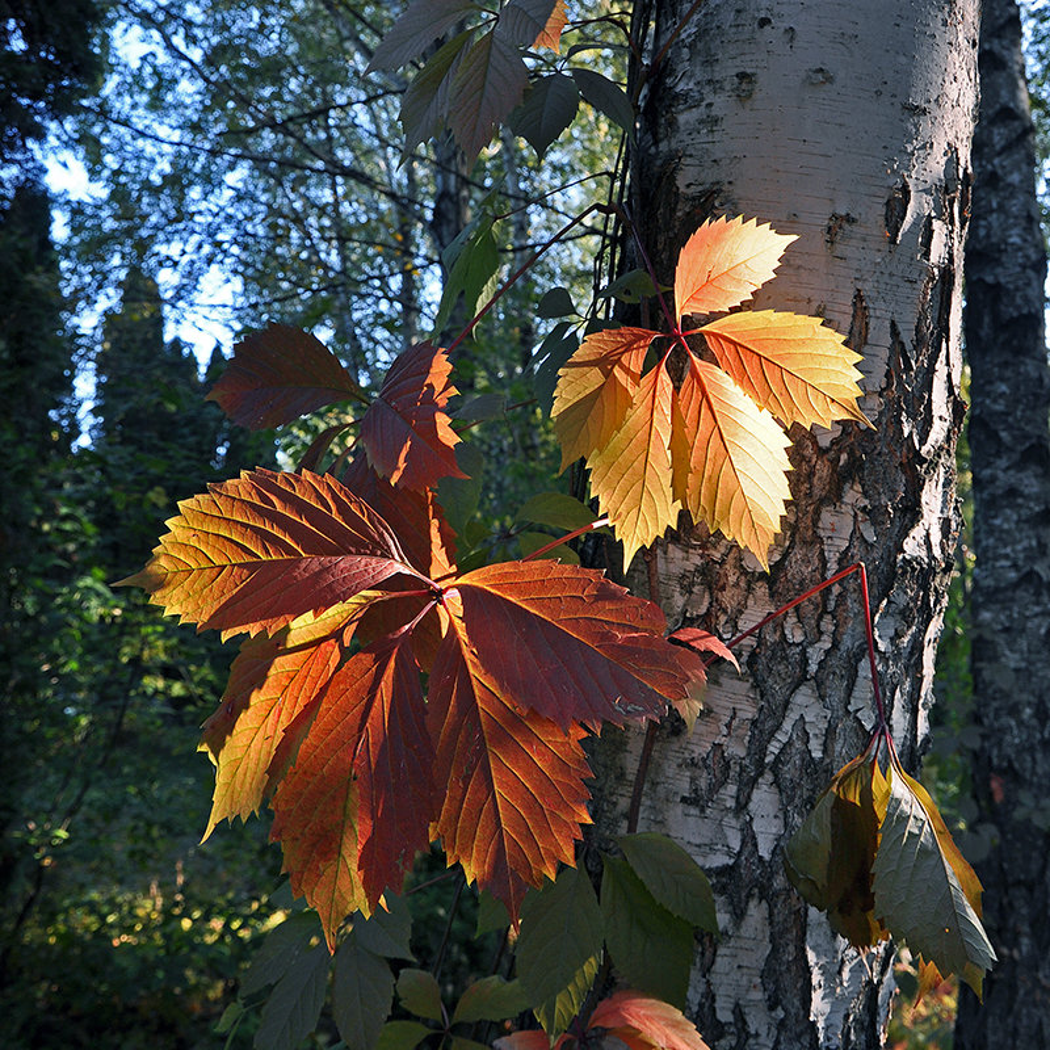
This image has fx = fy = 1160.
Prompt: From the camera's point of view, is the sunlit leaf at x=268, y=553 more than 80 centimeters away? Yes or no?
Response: no

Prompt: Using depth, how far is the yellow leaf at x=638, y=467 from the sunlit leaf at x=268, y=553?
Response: around 17.6 centimeters

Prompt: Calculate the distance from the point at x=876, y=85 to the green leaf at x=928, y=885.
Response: around 39.2 centimeters

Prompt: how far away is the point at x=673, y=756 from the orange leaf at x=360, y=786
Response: around 21.0 centimeters

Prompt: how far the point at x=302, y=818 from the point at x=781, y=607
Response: around 27.2 centimeters

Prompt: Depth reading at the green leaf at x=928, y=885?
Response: around 50.7 centimeters

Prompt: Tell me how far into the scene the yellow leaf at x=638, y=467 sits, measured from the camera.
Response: around 52.6 centimeters

